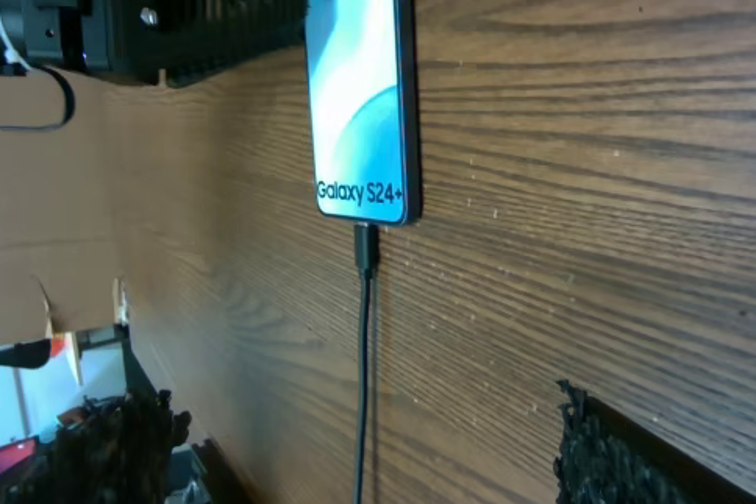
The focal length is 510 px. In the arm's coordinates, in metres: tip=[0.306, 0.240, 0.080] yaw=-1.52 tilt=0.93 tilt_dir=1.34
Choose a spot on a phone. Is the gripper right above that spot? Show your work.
Phone: pixel (361, 11)
Going straight down, the gripper lands at: (617, 315)
Offset right in the picture ≈ -0.116 m
Offset up in the picture ≈ 0.103 m
Picture right, in the arm's axes = (cos(yaw), sin(yaw)) = (cos(-1.52), sin(-1.52)) = (0.051, -0.999)
Picture up, in the arm's axes = (-sin(yaw), cos(yaw)) = (0.999, 0.051)
Move = offset right × picture right + offset up × picture up = -0.116 × (0.051, -0.999) + 0.103 × (0.999, 0.051) = (0.097, 0.121) m
New position = tip + move = (0.306, 0.240) + (0.097, 0.121) = (0.403, 0.361) m
Distance to move = √(0.097² + 0.121²) = 0.155 m
Lined up (within 0.02 m)? 0.155 ≥ 0.02, so no
